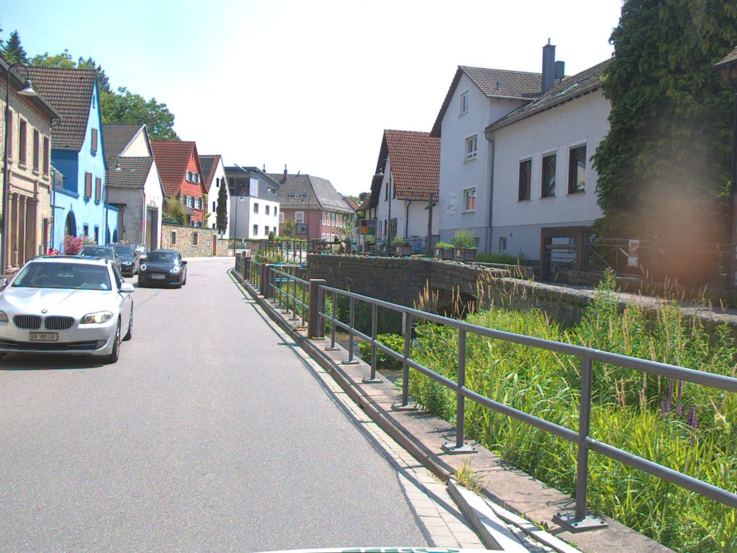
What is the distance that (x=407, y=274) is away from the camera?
2175 centimetres

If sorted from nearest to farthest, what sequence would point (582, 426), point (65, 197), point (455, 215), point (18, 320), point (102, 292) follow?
point (582, 426), point (18, 320), point (102, 292), point (65, 197), point (455, 215)

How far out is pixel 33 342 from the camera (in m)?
10.5

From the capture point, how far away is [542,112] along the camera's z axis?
32093mm

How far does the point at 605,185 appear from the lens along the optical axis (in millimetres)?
23318

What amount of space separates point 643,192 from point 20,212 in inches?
906

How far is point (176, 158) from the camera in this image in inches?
3084

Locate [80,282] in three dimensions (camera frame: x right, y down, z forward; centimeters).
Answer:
(-536, 10, 1380)

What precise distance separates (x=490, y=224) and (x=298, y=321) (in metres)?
21.7

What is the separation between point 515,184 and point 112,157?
39.9 meters

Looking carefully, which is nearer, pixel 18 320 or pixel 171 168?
pixel 18 320

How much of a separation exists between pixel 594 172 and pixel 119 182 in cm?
4272

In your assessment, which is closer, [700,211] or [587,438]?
[587,438]

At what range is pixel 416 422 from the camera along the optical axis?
6.98m

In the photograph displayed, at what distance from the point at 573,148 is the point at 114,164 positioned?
143 ft

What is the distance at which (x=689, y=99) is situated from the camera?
2110 centimetres

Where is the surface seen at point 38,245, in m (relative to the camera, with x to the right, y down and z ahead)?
(-14.16, -1.25, 31.78)

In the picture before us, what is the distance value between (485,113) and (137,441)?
34219mm

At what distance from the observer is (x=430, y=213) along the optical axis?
4548 centimetres

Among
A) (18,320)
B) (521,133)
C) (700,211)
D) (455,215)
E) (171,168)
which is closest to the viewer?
(18,320)

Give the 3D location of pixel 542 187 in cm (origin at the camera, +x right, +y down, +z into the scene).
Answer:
(750, -364, 3208)

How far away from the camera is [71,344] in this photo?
1057 cm
